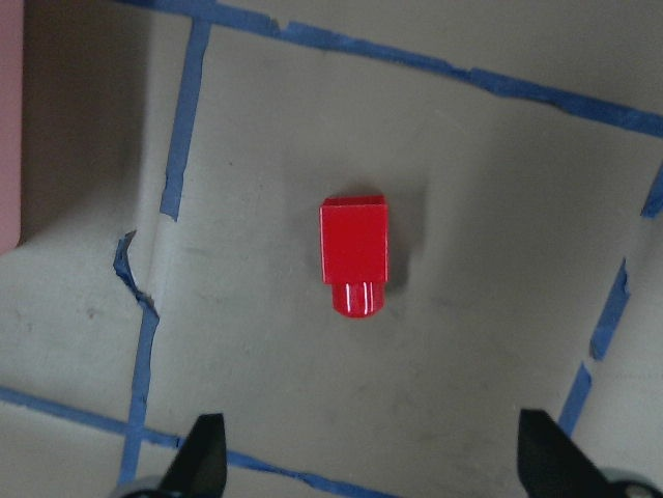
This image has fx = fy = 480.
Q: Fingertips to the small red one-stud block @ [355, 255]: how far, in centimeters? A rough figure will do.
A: I'd put it at 8 centimeters.
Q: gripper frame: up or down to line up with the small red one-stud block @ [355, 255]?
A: You'd move up.
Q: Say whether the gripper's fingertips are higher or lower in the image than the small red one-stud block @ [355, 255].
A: In the image, the gripper's fingertips appear lower than the small red one-stud block @ [355, 255].
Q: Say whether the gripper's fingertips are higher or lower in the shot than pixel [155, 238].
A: In the shot, the gripper's fingertips appear lower than pixel [155, 238].
